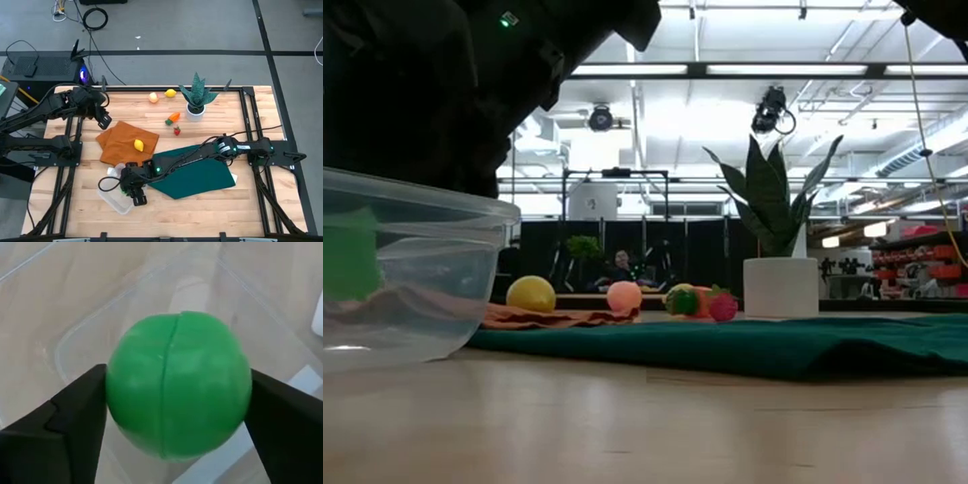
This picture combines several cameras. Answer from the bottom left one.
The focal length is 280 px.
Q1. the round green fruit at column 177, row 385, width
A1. ~4.6 cm

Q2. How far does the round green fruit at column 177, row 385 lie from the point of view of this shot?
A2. ~7.7 cm

